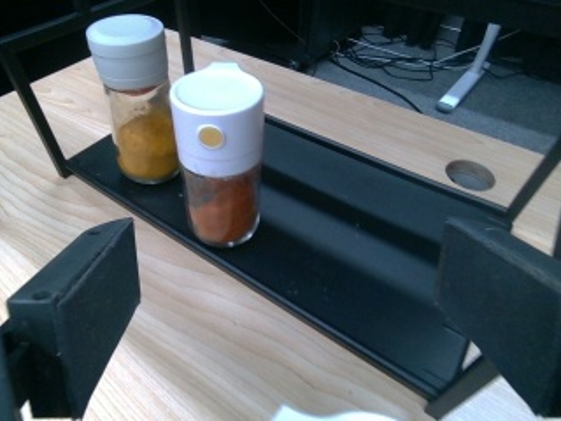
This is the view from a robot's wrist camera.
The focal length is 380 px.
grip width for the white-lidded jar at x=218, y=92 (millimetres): 55
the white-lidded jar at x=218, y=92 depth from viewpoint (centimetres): 23.7
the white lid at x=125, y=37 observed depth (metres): 0.272
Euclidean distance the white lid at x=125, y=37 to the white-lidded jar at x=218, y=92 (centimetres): 9.2
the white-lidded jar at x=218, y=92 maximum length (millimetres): 135
